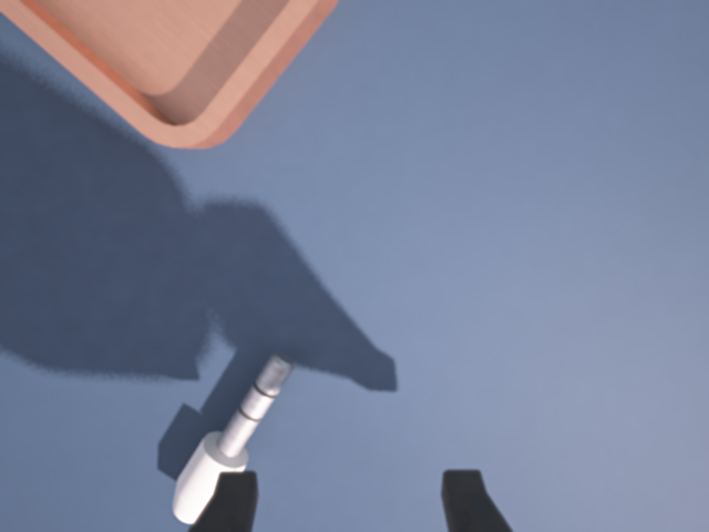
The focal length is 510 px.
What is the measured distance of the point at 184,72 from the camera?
11.5 centimetres

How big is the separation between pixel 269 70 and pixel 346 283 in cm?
5.2

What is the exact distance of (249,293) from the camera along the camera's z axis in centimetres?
12.8

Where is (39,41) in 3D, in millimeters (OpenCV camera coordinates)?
(-66, -47, 106)

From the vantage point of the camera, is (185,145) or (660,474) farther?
(660,474)

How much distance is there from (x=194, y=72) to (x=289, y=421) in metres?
0.090

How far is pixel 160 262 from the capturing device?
0.419 feet

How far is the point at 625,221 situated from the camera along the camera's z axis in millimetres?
120

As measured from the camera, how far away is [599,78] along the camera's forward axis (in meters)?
0.114

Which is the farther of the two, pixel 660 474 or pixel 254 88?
pixel 660 474

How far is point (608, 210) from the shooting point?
0.120 m

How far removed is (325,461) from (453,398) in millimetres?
39

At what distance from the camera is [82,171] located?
12.4cm

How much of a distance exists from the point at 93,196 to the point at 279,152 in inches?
1.89

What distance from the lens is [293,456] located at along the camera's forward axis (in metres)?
0.137

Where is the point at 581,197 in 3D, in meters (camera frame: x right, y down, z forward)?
(0.054, -0.016, 0.120)
